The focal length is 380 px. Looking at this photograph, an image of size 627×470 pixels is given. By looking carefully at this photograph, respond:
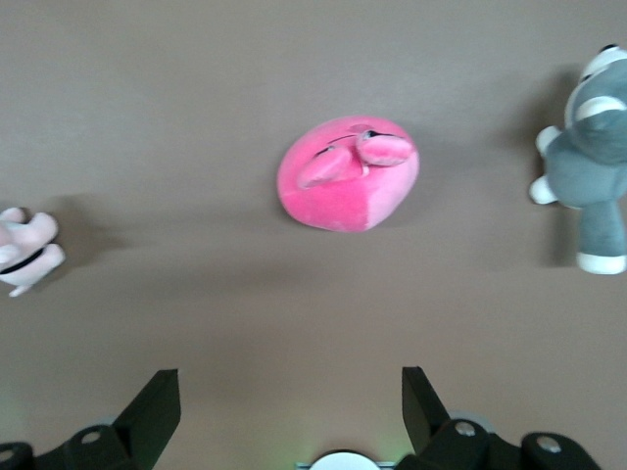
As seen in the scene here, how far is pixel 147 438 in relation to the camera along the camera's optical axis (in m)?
0.121

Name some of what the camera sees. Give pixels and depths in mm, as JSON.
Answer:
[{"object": "small pale pink animal", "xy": [24, 254], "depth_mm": 561}]

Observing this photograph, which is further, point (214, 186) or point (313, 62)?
point (214, 186)

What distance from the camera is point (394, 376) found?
2.140ft

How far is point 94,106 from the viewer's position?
577 mm

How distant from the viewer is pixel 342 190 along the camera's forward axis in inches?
17.50

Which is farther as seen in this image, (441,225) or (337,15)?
(441,225)

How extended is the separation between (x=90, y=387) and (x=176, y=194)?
1.329ft

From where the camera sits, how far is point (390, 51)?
53.8 centimetres

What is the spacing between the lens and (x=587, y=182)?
0.483 m

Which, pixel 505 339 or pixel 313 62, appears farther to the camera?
pixel 505 339

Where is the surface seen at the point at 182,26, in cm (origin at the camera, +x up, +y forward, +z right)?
(30.4, 54.5, -19.3)

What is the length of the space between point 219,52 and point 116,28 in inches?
6.18

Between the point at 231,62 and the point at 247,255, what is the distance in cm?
29.3

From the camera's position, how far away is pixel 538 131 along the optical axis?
0.549 meters

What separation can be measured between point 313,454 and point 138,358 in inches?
14.31

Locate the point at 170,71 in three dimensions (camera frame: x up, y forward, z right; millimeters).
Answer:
(245, 560, -215)

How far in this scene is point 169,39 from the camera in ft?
1.803
